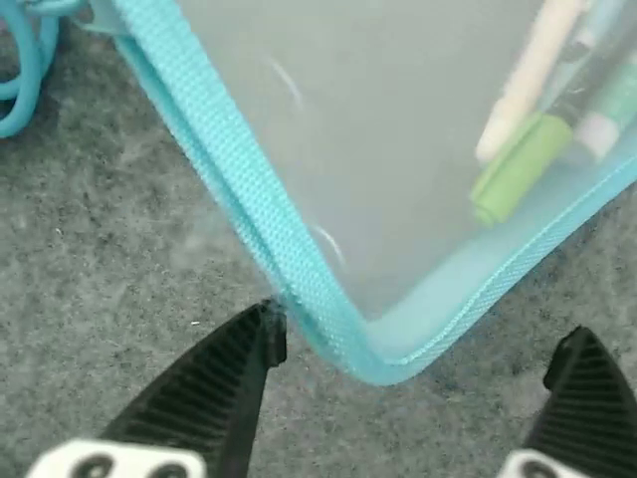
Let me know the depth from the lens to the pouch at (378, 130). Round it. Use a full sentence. Seen from the camera, the pouch at (378, 130) lies at a depth of 18 centimetres.
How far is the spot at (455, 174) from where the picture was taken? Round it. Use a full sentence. Looking through the camera, the spot at (455, 174) is about 19 centimetres away.
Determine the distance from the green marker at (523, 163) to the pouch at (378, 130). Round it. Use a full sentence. The real-world distance between the green marker at (523, 163) and the pouch at (378, 130) is approximately 6 centimetres.
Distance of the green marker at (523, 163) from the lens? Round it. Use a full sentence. Along the camera's viewing axis, the green marker at (523, 163) is 19 centimetres out.
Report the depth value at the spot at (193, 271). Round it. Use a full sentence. The scene depth at the spot at (193, 271) is 18 centimetres.
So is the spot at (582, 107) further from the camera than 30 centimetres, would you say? No.
